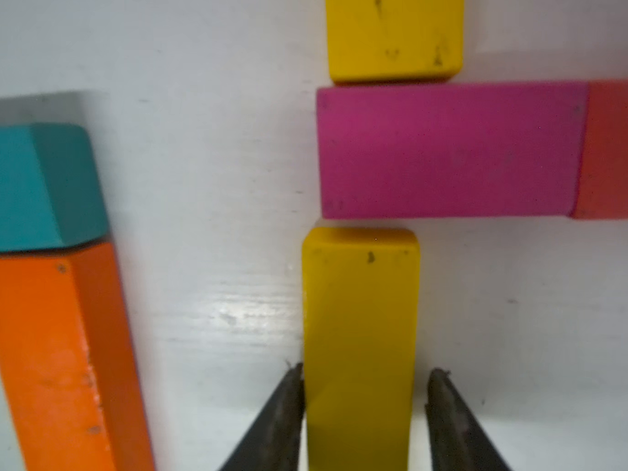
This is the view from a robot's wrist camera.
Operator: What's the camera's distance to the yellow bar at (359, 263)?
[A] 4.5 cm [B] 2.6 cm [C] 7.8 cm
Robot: [C] 7.8 cm
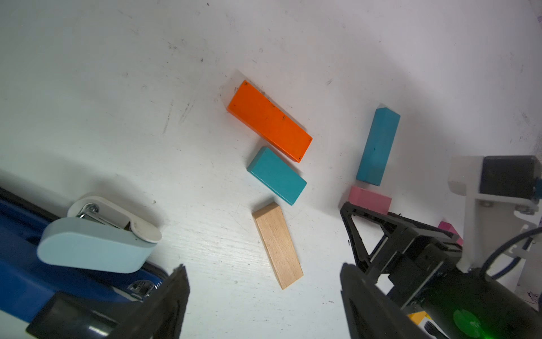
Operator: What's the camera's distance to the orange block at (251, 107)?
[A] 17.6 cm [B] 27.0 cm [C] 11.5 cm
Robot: [A] 17.6 cm
